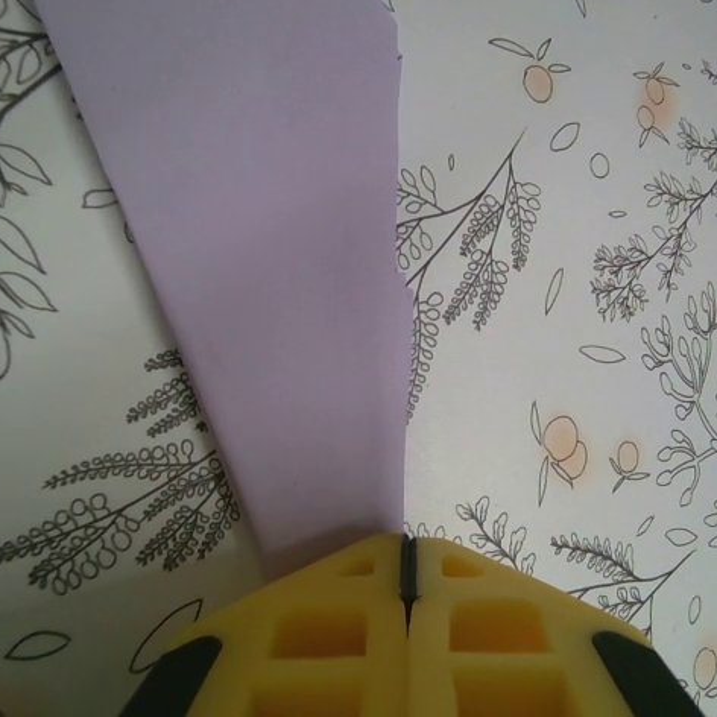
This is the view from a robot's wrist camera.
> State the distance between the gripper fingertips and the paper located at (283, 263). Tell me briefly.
The distance from the fingertips to the paper located at (283, 263) is 52 millimeters.
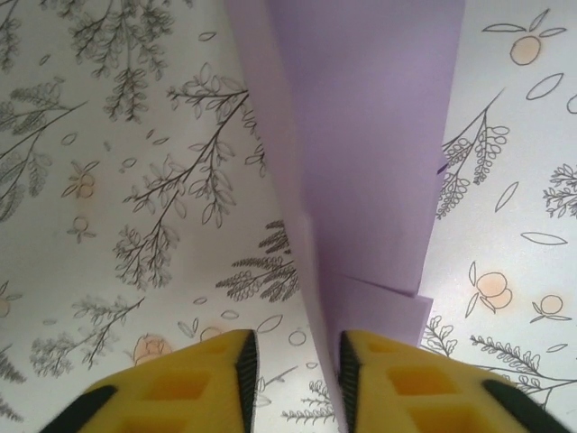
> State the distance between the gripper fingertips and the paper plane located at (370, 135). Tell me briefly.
The distance from the fingertips to the paper plane located at (370, 135) is 68 millimeters.
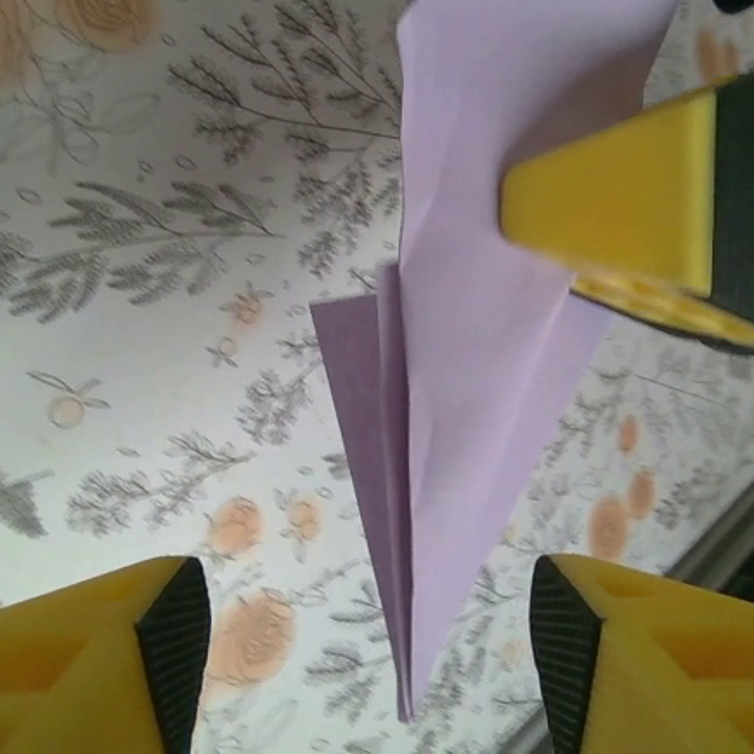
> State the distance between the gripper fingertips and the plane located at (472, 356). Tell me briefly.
The distance from the fingertips to the plane located at (472, 356) is 53 millimeters.
